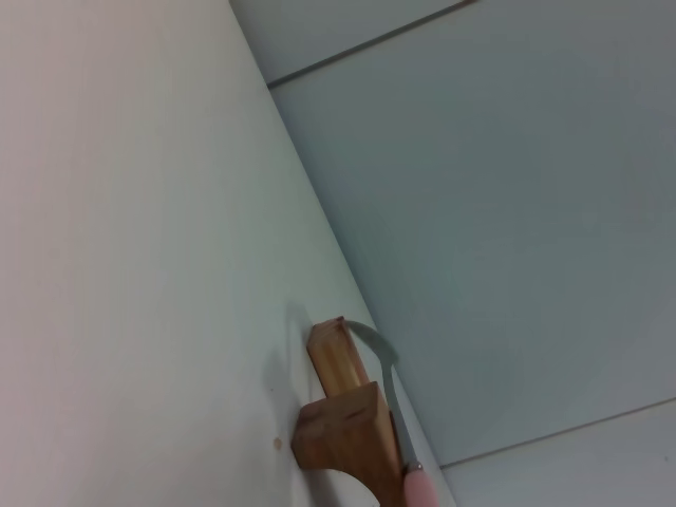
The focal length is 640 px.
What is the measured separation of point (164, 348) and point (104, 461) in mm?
39

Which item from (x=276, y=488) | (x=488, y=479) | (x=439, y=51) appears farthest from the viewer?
(x=488, y=479)

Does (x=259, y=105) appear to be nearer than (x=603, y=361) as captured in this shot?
Yes

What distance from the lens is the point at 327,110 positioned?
470 mm

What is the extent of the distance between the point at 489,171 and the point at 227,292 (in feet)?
1.09

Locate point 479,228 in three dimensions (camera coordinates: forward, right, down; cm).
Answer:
(51.0, 11.7, -2.2)

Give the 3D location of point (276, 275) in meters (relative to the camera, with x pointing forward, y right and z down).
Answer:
(0.273, -0.023, 0.008)

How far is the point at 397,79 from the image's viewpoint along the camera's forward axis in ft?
1.51

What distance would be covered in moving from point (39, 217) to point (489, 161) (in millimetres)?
411

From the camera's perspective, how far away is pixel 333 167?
488 millimetres

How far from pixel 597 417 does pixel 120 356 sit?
1.832 ft

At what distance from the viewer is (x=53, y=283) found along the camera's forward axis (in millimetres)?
116

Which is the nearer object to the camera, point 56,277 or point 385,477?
point 56,277

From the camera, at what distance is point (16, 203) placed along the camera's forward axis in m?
0.11

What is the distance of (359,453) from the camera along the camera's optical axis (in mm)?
204

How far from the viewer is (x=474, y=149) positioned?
1.583ft

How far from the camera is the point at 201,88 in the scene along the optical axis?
0.27 meters

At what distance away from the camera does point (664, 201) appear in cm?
50.2

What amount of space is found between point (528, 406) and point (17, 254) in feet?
1.79

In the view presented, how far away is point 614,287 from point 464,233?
0.446 feet

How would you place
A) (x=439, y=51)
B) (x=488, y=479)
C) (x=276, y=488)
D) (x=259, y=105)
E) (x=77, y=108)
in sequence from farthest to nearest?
(x=488, y=479) → (x=439, y=51) → (x=259, y=105) → (x=276, y=488) → (x=77, y=108)

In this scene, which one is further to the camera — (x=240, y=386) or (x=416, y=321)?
(x=416, y=321)

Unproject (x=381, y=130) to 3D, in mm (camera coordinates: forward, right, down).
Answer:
(476, 38, -93)
